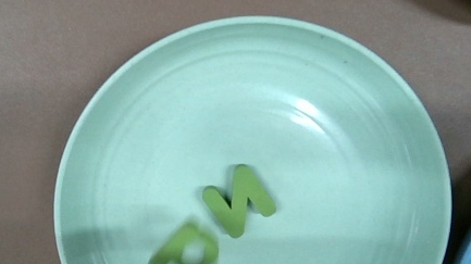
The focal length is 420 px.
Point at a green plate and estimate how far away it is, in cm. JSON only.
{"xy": [282, 97], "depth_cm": 22.0}
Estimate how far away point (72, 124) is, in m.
0.23
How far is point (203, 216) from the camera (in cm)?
23.1
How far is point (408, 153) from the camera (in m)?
0.21
